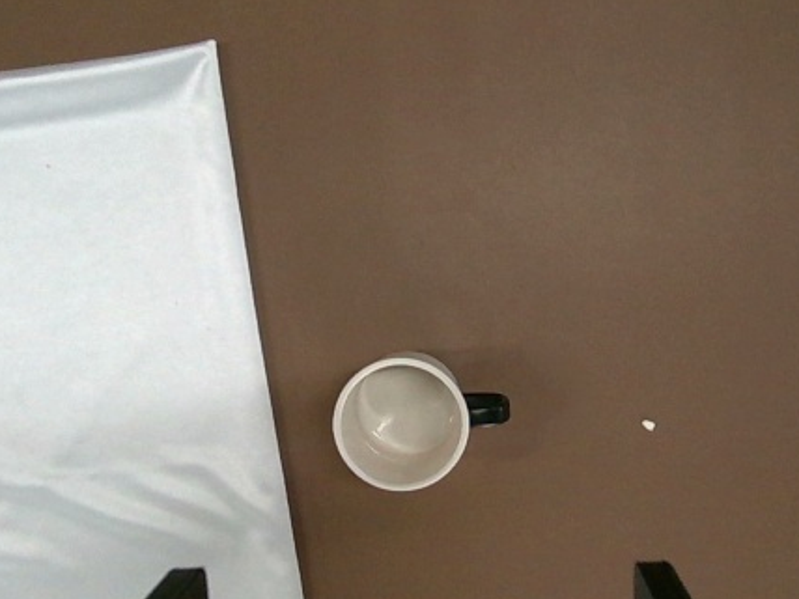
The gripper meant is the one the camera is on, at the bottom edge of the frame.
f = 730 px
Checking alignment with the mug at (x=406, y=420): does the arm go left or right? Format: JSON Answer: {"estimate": "left"}
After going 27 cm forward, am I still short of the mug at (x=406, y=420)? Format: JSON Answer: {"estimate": true}
